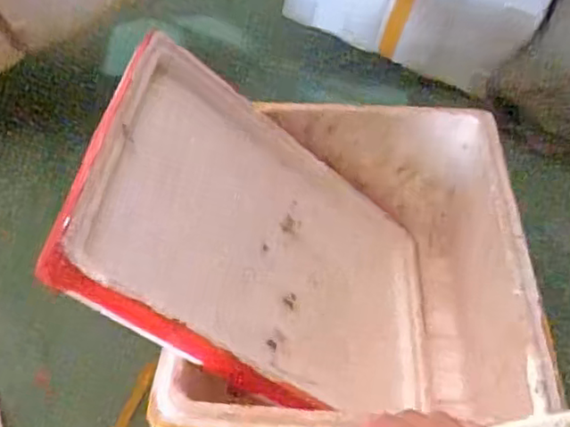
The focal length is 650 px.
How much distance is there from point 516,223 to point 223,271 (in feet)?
1.26

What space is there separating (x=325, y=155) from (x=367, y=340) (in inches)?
12.61

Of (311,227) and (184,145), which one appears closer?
(184,145)

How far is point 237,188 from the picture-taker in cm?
89.6

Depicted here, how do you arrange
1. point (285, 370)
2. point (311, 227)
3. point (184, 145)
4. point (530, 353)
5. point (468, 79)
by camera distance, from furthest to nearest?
point (468, 79) > point (311, 227) > point (184, 145) > point (285, 370) > point (530, 353)

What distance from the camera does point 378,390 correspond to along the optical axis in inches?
34.69

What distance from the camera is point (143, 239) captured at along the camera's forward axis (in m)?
0.74

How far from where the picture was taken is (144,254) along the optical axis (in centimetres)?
72.8

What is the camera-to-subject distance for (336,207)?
1.04m

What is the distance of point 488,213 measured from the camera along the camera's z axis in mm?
884

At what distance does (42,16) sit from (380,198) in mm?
753

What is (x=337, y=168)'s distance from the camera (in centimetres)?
108.3

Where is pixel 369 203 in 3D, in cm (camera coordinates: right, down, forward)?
(14.6, -1.7, 110.6)

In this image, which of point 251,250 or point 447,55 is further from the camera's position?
point 447,55

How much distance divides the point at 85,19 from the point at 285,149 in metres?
0.63

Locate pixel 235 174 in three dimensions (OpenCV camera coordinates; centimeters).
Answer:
(-7.0, -5.5, 90.4)

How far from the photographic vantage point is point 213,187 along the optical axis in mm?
867

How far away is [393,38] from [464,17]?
162mm

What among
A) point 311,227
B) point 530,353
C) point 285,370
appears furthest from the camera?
point 311,227

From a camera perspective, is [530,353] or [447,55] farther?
[447,55]

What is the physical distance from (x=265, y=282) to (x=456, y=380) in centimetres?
36.0

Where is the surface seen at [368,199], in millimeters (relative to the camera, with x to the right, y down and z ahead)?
(144, -25, 1109)

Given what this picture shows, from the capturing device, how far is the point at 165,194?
80.4cm
